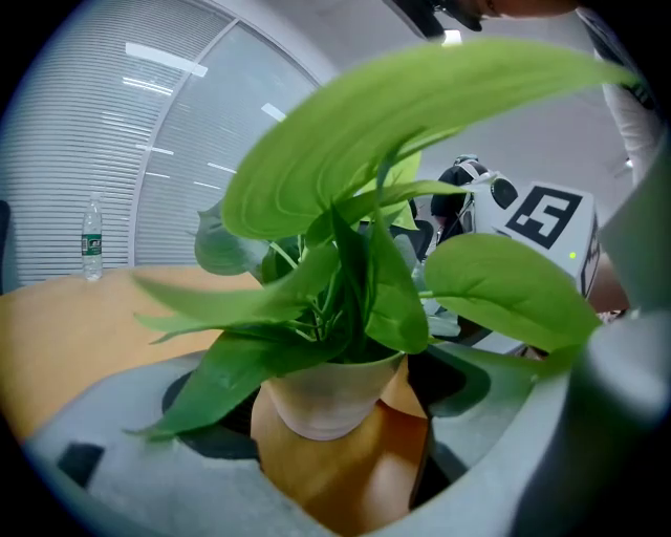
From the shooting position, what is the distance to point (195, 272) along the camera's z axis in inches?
17.26

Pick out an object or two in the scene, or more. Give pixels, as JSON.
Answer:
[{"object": "water bottle", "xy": [92, 242]}, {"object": "flower pot", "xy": [325, 399]}]

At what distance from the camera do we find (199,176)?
553 millimetres

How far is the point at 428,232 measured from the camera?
73.2 cm

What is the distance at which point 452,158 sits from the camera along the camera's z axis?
7.663 ft

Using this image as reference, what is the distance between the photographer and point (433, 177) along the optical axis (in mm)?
2578
